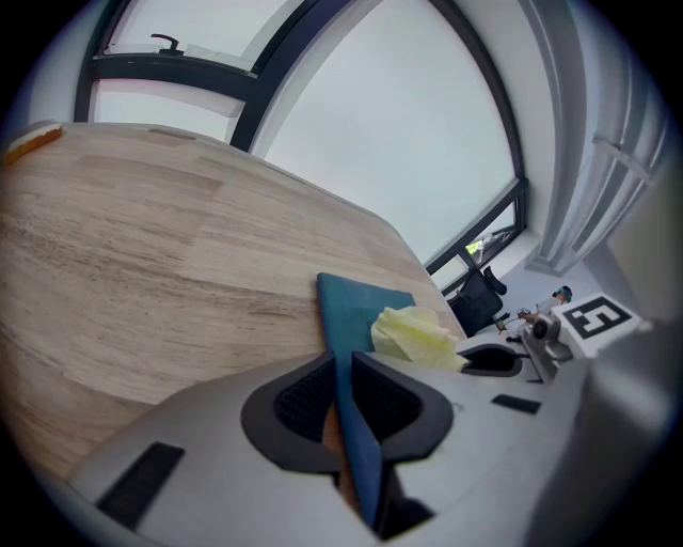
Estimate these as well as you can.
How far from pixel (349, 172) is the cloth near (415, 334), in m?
That's roughly 0.824 metres.
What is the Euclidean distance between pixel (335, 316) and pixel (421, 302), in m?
My estimate is 0.207 metres.
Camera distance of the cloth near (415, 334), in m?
Estimated at 0.113 metres.
